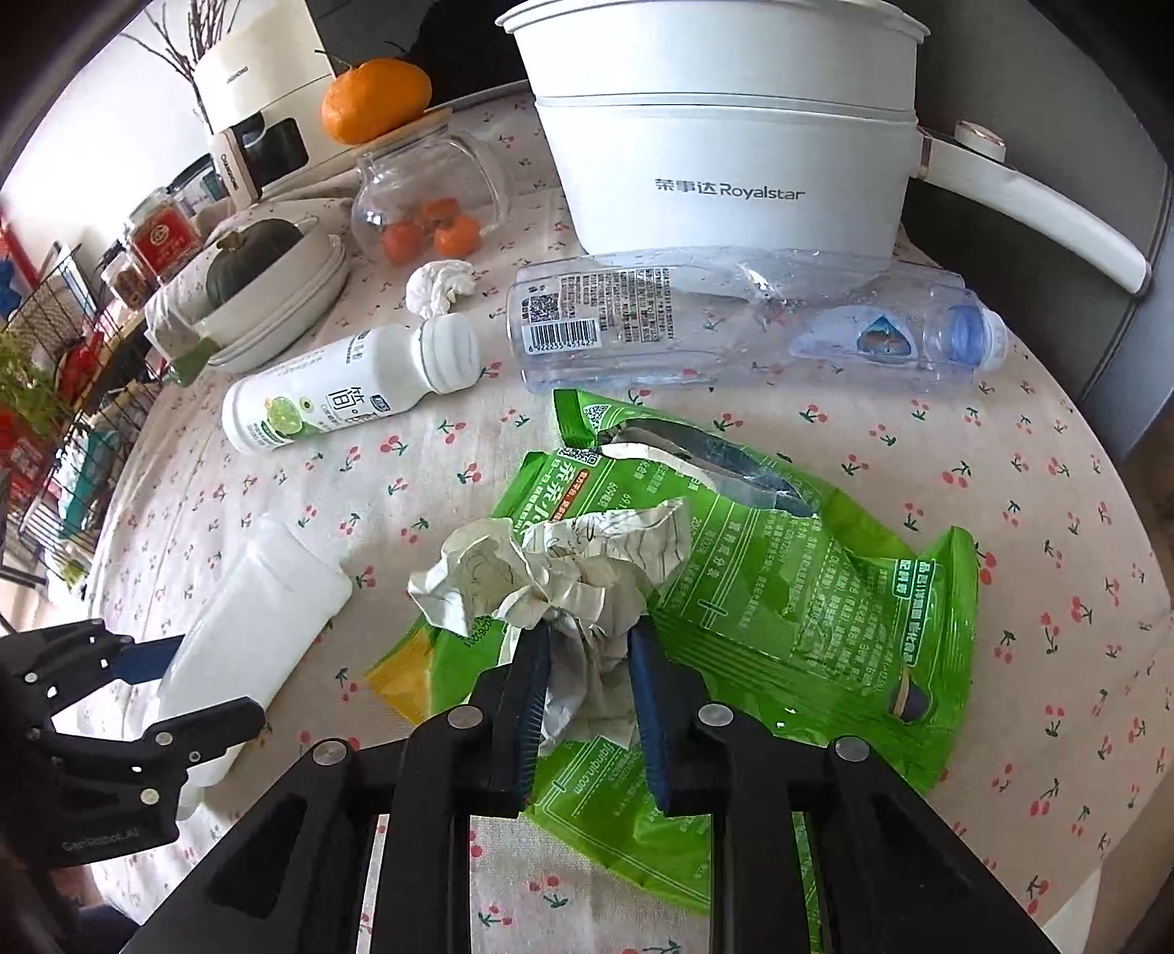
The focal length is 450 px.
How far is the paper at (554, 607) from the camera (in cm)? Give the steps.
True size ≈ 6.1 cm
Opposite edges: (545, 522), (568, 738)
Apparent size = √((568 − 545)² + (738 − 522)²) = 217 px
Depth = focal length × true size / apparent size = 450 × 6.1 / 217 = 12.6 cm
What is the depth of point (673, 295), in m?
0.146
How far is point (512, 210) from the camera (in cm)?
33.3
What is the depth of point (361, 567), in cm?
18.0
